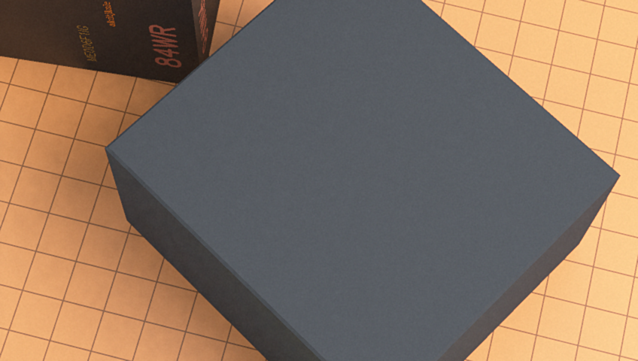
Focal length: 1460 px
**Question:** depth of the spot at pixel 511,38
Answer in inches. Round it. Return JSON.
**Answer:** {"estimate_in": 18}

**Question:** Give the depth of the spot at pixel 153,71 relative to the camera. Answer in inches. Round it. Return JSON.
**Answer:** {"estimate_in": 17}

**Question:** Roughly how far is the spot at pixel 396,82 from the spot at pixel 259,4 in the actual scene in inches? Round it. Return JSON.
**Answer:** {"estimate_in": 3}

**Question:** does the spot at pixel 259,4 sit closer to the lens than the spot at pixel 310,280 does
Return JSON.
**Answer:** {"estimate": false}

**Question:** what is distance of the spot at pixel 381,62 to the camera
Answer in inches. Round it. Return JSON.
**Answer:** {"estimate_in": 15}

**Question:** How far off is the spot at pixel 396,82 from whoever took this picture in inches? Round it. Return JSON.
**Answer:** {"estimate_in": 15}

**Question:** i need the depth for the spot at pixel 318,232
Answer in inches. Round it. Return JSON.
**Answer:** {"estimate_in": 14}

